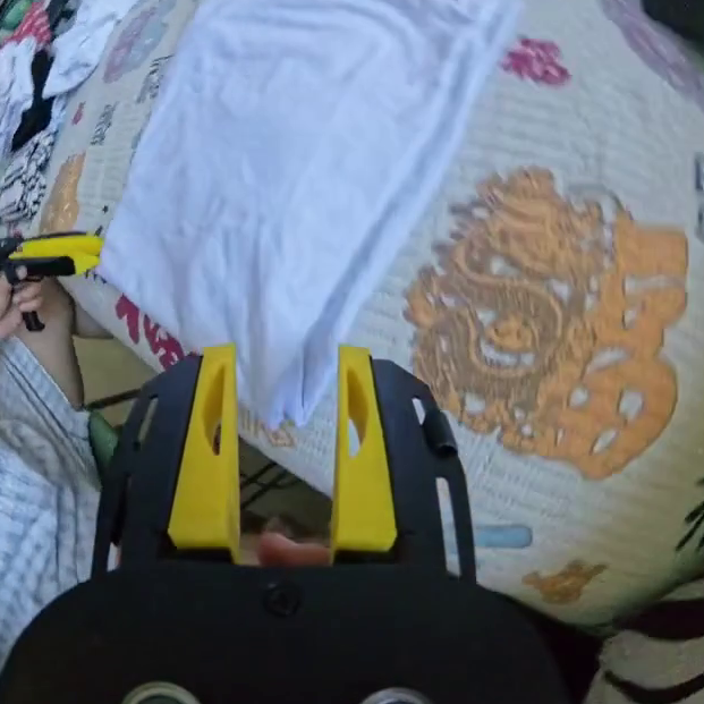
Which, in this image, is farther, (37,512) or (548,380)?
(37,512)

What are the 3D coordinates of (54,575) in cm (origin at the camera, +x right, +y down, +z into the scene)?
(-26.8, 21.9, 16.4)

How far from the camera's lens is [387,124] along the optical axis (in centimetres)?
14.0

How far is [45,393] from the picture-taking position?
10.91 inches

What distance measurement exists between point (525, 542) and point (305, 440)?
14.6 cm

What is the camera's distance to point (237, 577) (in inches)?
1.74

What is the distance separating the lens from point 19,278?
0.200 meters

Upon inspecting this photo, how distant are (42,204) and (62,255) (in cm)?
29.4

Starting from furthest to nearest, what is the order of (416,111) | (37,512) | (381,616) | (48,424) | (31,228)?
(31,228) → (48,424) → (37,512) → (416,111) → (381,616)

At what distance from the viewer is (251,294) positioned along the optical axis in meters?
0.165

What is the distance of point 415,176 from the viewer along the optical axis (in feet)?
0.487

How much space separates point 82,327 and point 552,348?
0.620 m

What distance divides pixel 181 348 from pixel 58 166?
445 millimetres

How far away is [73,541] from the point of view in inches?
7.73

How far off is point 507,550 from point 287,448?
0.495ft

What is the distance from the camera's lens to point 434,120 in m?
0.140

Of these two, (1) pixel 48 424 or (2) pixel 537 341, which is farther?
(1) pixel 48 424

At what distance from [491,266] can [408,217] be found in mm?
48

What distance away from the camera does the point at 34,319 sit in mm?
260

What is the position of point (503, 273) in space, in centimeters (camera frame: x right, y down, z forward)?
(7.5, -3.7, 14.6)

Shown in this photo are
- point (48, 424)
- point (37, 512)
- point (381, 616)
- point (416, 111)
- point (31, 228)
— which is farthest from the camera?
point (31, 228)

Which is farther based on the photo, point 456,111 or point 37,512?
point 37,512

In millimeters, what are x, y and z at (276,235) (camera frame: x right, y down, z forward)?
(-38, -62, 158)
